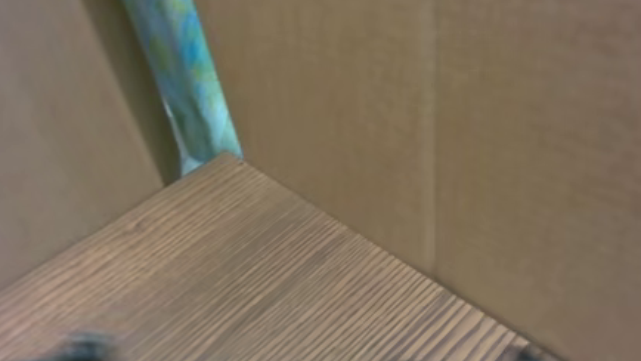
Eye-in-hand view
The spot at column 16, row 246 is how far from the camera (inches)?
13.8 inches.

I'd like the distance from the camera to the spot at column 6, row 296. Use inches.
14.0 inches.

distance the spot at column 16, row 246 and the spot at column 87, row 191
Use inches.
2.5 inches.

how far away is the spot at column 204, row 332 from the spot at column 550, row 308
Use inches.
8.0 inches.

